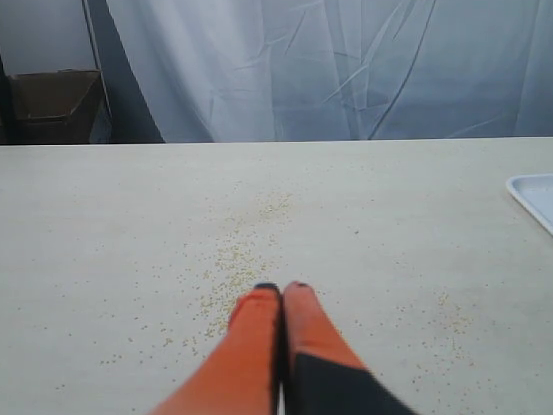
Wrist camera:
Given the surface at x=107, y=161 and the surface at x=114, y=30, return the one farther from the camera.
The surface at x=114, y=30 is the farther one.
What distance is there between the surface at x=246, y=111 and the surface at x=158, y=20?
Straight line: 0.204m.
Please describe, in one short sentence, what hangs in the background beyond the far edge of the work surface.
A pale, translucent sheet hangs in the background.
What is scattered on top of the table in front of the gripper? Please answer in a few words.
Small tan grains or crumbs
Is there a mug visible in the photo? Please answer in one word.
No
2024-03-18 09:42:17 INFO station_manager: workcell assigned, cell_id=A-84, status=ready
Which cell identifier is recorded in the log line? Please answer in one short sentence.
The recorded cell identifier is A-84.
